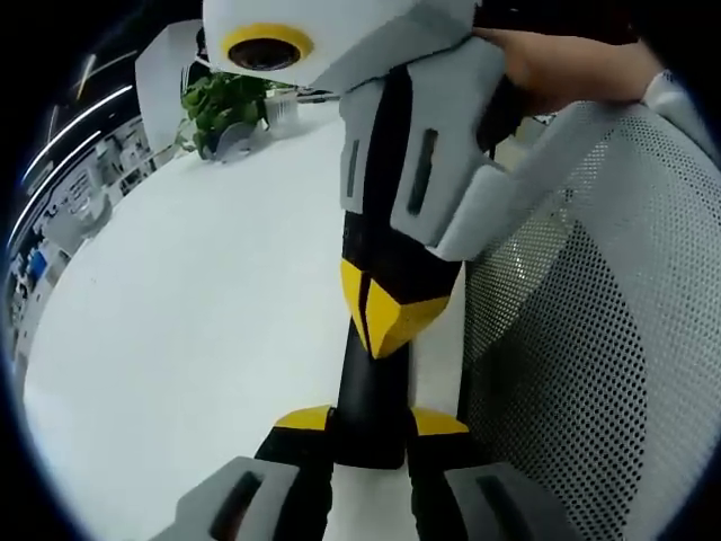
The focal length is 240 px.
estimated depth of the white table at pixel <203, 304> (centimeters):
17.0
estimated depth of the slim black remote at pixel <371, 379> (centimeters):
12.1
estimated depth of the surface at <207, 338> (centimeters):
15.0
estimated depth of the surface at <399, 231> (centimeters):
8.4
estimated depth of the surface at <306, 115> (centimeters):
72.6
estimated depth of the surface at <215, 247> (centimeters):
21.8
